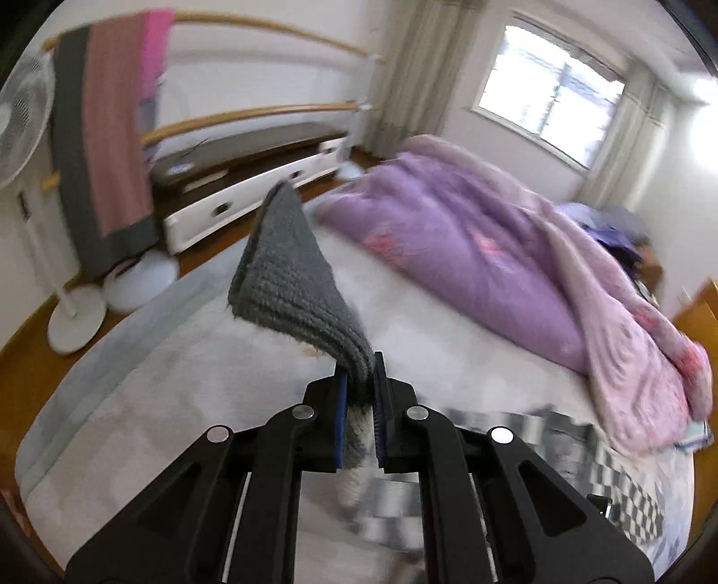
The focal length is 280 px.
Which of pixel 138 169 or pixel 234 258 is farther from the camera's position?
pixel 138 169

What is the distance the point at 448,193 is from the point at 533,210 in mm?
398

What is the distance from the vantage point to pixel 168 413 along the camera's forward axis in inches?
10.57

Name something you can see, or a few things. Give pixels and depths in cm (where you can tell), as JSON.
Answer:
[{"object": "white blanket", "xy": [157, 382], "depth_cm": 29.1}, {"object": "rail", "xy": [217, 121], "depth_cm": 85.2}, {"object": "standing fan", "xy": [27, 134]}]

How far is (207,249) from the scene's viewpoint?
1.155 meters

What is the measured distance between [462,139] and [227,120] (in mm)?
2291

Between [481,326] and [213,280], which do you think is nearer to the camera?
[213,280]

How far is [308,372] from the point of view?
377mm

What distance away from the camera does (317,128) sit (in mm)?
1737

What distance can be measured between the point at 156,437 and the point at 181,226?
954mm

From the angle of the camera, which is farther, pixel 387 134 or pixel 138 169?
pixel 387 134

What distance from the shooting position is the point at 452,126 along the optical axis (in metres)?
2.310

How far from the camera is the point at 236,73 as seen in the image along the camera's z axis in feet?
3.437

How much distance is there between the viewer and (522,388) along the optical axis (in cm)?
45.5

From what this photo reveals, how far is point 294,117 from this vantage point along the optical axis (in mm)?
1701

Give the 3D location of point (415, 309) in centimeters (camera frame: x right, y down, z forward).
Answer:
(11.0, 3.7, 53.0)

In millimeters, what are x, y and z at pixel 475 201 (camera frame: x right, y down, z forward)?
(374, -286, 796)
